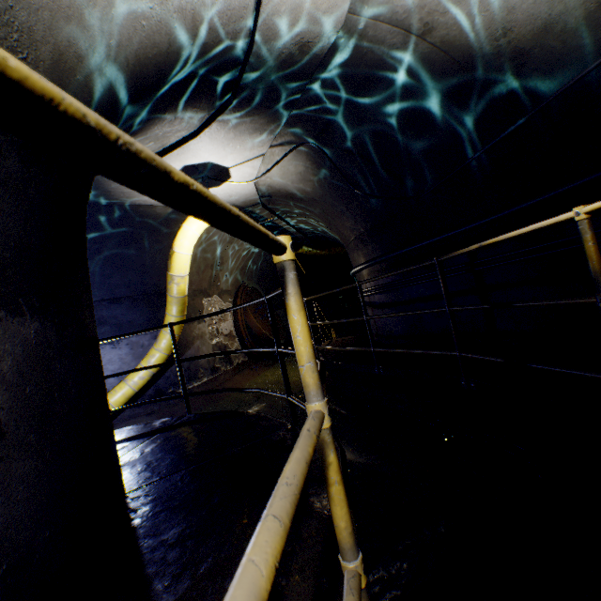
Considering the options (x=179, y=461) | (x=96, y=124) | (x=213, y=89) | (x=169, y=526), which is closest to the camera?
(x=96, y=124)

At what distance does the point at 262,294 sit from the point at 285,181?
22.6ft

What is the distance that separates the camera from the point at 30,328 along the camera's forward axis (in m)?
1.50

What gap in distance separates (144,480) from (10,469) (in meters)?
1.24

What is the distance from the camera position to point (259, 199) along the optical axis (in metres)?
7.00

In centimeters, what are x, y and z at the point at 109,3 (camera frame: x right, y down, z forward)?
(-120, -186, 188)

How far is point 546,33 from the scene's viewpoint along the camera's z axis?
101 inches

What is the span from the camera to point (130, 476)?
246cm

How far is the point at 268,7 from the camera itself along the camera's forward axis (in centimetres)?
270

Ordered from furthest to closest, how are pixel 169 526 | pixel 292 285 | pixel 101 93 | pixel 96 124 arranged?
pixel 101 93, pixel 169 526, pixel 292 285, pixel 96 124

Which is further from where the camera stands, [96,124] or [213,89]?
[213,89]

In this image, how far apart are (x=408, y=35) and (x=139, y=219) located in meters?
5.70

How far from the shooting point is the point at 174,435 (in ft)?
10.7

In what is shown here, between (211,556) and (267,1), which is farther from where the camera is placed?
(267,1)

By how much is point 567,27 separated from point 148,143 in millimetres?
4639

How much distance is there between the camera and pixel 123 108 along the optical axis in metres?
2.54

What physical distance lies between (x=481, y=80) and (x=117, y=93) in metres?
3.52

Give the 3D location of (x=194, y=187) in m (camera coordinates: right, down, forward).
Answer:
(-0.14, -0.15, 0.40)

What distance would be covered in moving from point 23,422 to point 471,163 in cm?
474

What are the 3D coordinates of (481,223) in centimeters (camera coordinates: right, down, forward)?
(229, -98, 381)

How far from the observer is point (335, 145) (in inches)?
189

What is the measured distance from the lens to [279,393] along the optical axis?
9.68 ft

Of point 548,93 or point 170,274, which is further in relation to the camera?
point 170,274
